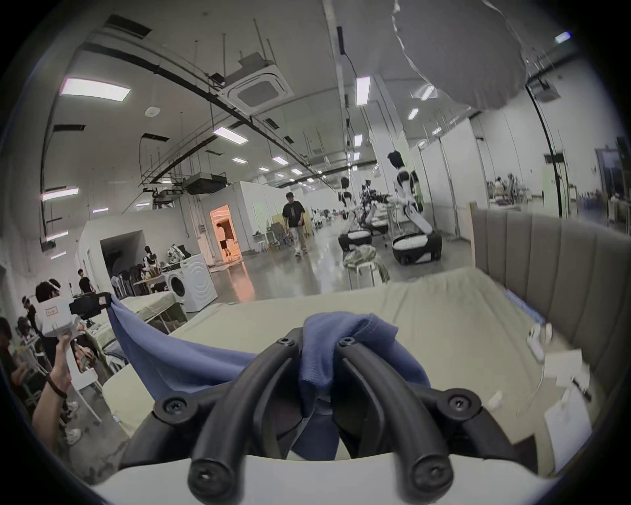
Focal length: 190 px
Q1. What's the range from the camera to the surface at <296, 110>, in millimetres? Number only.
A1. 5781

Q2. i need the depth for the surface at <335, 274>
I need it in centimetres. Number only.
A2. 288.6

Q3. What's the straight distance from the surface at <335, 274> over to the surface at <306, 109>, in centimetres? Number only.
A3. 656.3

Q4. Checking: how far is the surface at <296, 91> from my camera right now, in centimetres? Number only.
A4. 465.6

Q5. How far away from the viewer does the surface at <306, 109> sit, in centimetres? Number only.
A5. 581.1

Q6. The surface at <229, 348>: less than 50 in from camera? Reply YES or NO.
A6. YES.

